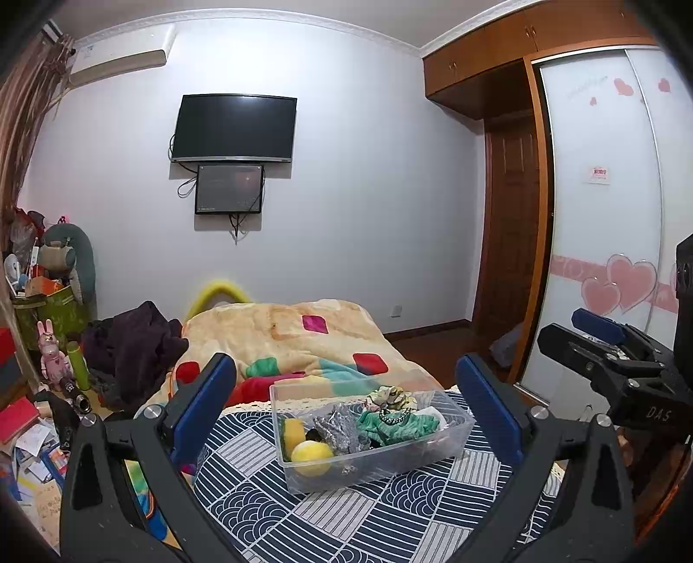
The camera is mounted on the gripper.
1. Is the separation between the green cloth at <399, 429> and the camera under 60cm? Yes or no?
Yes
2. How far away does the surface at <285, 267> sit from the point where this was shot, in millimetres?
1639mm
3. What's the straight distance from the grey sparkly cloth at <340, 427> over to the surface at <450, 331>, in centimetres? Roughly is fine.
228cm
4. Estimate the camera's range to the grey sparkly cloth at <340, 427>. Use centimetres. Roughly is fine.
30cm
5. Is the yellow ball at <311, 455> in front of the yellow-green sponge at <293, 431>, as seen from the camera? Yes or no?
Yes
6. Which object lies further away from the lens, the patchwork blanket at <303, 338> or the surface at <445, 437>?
The patchwork blanket at <303, 338>
